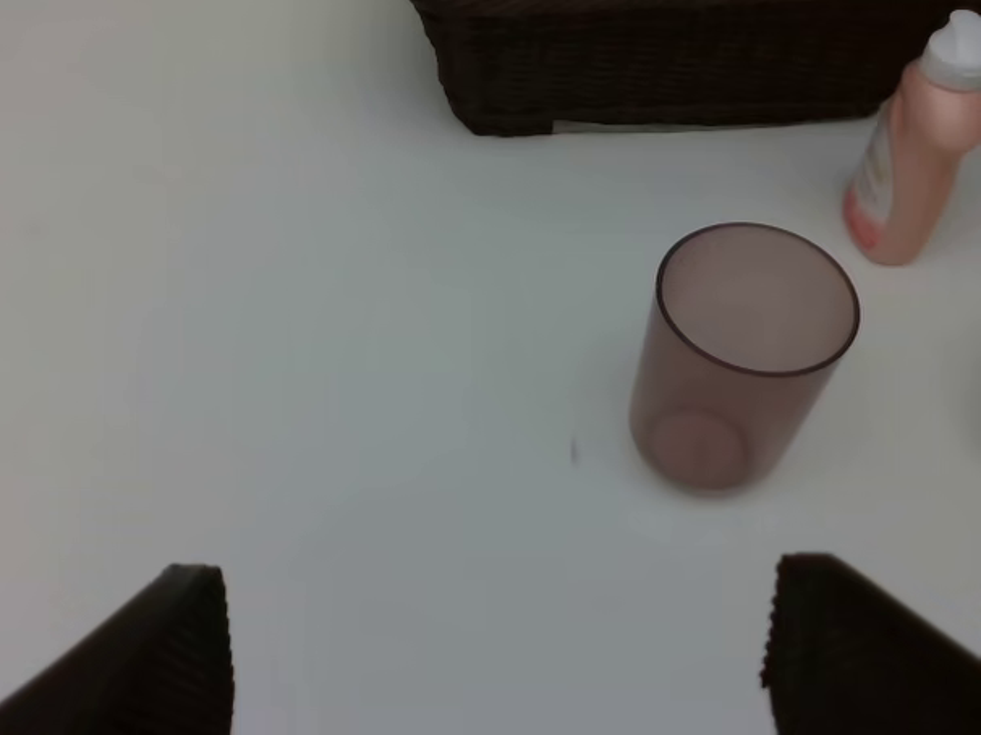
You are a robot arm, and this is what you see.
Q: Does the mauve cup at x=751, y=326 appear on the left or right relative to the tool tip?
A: Right.
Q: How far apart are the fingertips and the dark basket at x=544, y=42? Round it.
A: 15 inches.
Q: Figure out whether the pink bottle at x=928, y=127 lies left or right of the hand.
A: Right.
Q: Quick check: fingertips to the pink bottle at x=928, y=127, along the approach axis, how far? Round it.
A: 13 inches.
